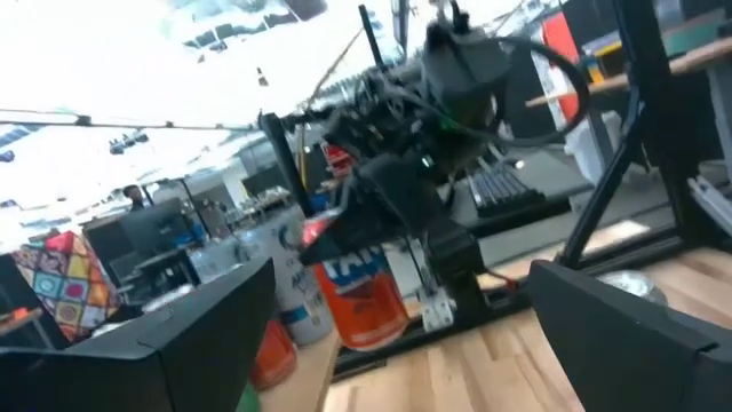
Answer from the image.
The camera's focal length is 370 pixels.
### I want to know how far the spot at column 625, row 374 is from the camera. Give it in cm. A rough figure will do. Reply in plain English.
The estimated depth of the spot at column 625, row 374 from the camera is 7 cm.

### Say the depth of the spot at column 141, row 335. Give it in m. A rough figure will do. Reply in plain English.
From where the picture was taken, the spot at column 141, row 335 is about 0.06 m away.

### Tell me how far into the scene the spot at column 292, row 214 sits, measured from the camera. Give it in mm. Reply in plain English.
The spot at column 292, row 214 sits 475 mm from the camera.

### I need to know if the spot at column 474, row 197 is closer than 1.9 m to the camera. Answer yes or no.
Yes

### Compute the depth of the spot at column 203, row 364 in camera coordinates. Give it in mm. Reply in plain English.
In this image, the depth of the spot at column 203, row 364 is roughly 69 mm.

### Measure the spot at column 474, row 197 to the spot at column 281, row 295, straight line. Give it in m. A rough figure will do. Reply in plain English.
The distance from the spot at column 474, row 197 to the spot at column 281, row 295 is 0.70 m.

